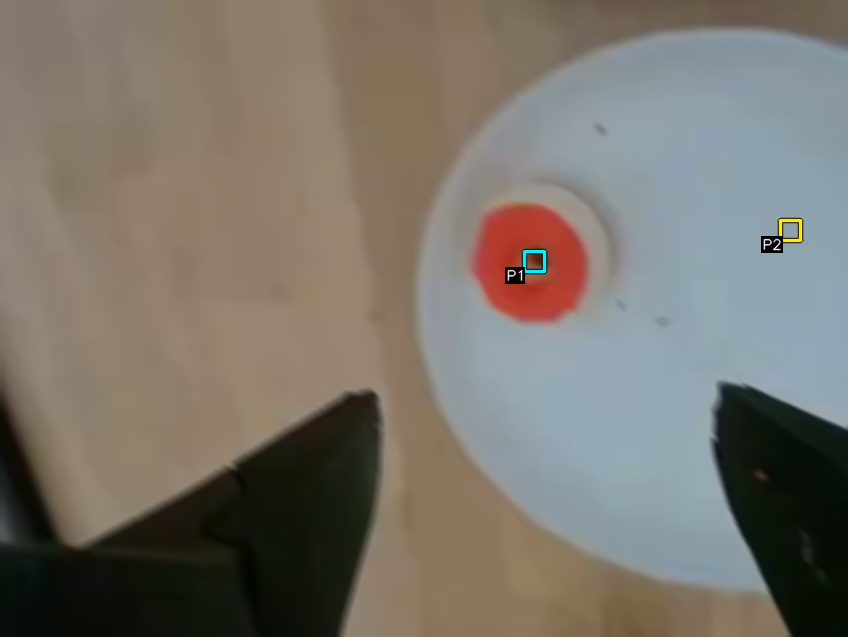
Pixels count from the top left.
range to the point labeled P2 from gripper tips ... 5.3 inches
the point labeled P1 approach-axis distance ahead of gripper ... 4.8 inches
